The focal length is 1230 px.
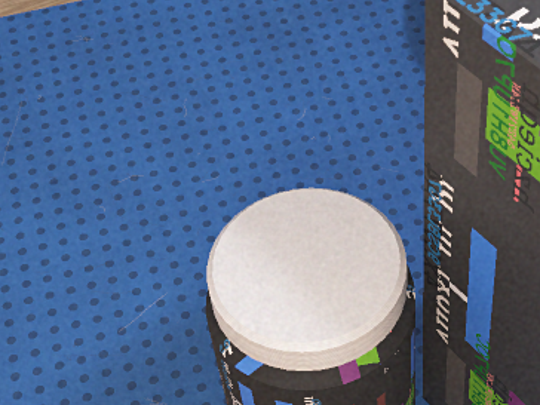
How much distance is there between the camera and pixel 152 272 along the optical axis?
53.8 centimetres

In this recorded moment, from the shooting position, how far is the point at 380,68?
60.2cm

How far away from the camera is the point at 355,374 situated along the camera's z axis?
380 mm

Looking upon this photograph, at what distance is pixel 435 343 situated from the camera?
0.444m

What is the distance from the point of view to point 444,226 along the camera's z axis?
38.6 cm

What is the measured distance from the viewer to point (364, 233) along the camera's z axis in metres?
0.389

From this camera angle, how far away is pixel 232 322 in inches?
14.76

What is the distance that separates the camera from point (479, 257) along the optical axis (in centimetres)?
37.7
